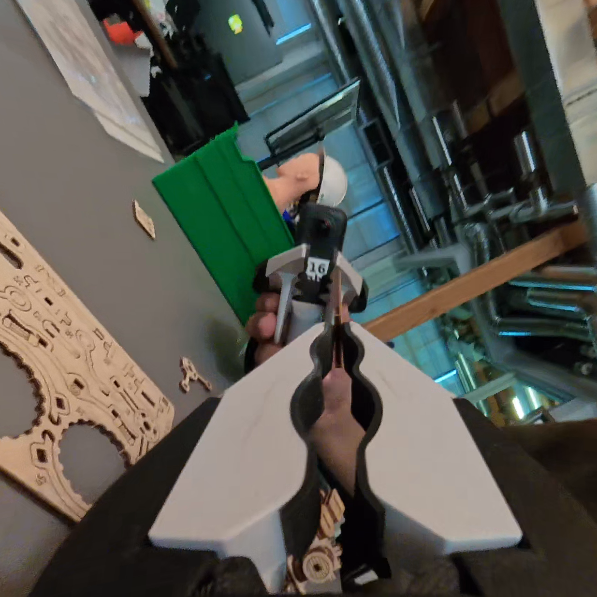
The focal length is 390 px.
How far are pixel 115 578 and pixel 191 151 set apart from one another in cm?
355.3

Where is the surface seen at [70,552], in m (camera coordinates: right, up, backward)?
(-0.036, -0.041, -0.061)

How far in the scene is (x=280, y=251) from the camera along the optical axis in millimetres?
462

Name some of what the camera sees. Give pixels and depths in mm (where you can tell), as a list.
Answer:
- grey table (90,208): 258 mm
- paper sheet (65,27)
- green bin (221,218): 450 mm

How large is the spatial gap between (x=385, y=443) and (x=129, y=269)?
224mm

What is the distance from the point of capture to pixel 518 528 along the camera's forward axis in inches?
2.22

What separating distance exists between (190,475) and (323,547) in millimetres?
125

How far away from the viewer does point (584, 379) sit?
2.966m

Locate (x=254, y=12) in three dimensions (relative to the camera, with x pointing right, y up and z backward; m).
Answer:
(-0.482, 3.460, -5.627)

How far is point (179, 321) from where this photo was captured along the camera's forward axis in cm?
29.1

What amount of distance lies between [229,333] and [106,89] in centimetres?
27.0

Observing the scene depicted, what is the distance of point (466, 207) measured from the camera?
4.363 m

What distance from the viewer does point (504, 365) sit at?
4001mm

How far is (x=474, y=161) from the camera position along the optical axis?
426.1 cm

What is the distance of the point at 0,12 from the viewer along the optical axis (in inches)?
11.65
